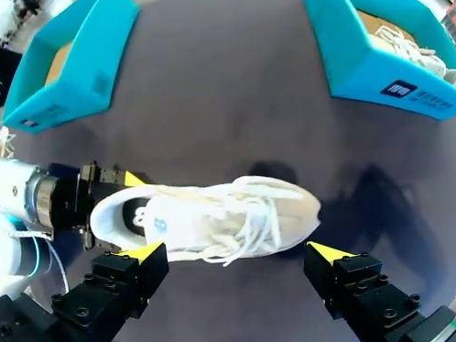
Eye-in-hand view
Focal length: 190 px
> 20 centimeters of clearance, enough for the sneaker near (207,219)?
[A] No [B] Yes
[B]
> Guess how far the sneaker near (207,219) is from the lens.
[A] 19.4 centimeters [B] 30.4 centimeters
[A]
